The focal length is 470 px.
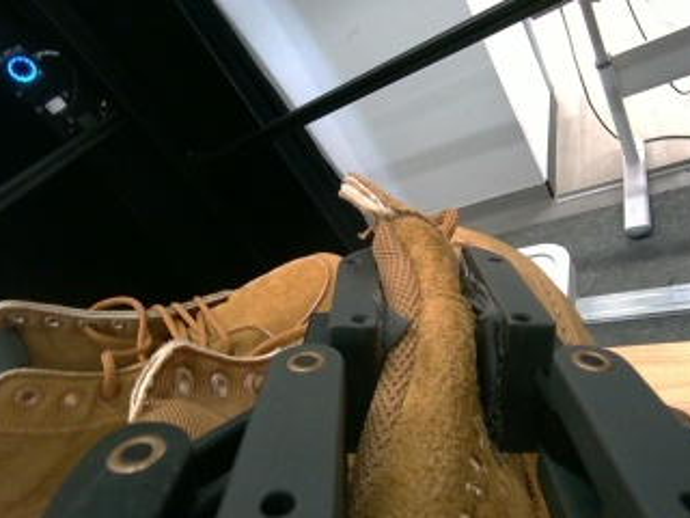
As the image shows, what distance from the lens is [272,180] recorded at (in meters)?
1.394

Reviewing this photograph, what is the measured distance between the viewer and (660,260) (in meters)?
1.185

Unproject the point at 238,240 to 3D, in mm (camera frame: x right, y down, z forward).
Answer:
(-333, -58, 1506)

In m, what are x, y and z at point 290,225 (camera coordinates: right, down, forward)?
(-0.169, -0.105, 1.488)

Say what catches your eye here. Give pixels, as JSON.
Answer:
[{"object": "mesh-lined collar", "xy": [415, 367]}]

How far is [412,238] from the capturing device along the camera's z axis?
0.106m

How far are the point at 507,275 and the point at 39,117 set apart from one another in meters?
1.395

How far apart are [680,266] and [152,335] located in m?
1.290

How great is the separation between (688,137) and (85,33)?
181.1cm

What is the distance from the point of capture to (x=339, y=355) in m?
0.076

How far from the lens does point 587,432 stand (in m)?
0.058

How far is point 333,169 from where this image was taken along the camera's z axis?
1.803 metres

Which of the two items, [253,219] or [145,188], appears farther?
[253,219]

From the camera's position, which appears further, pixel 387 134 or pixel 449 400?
pixel 387 134

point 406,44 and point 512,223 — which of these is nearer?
point 406,44

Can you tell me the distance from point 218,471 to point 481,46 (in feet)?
5.062

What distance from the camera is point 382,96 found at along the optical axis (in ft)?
5.281

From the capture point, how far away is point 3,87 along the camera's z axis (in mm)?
1155
